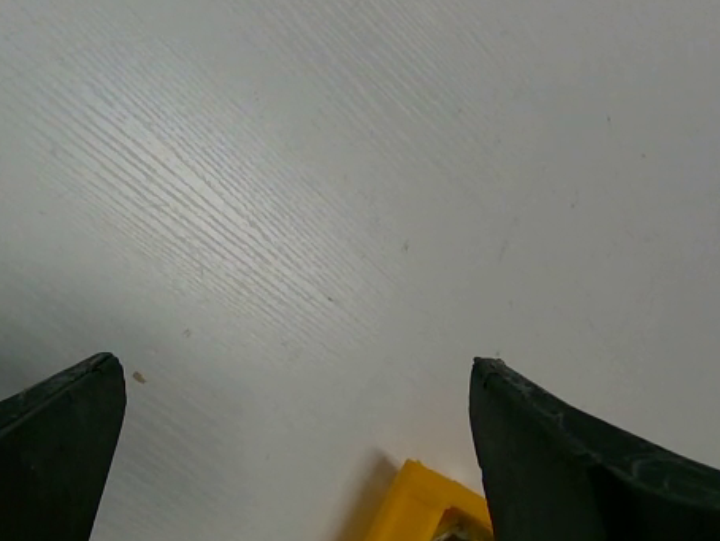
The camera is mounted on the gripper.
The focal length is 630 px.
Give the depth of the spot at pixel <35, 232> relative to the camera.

257 mm.

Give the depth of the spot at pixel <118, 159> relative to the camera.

272 mm.

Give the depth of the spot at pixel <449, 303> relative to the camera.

354 mm.

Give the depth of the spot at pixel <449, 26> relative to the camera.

346 mm.

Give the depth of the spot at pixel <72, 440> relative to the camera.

114 mm.

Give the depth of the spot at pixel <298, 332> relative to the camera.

314 mm.

